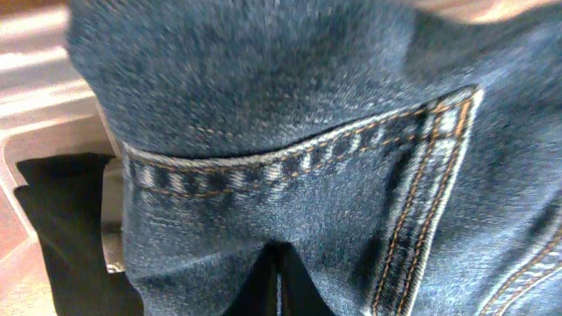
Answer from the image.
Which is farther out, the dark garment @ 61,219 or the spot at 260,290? the dark garment @ 61,219
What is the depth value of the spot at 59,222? ~144mm
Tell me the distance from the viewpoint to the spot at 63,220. ~144mm
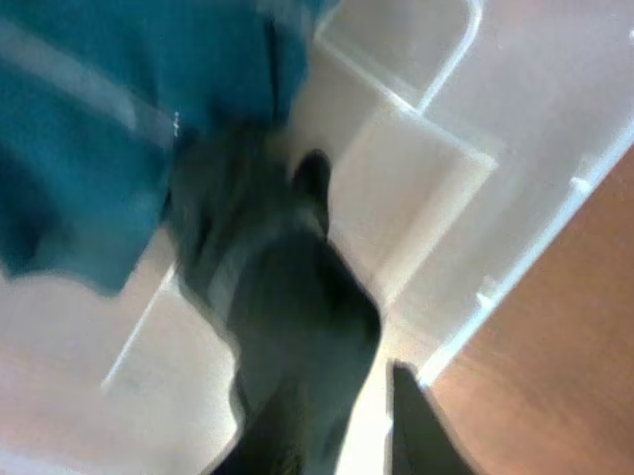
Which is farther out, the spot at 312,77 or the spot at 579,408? the spot at 579,408
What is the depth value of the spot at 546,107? ~271mm
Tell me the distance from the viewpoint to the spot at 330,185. ~267mm
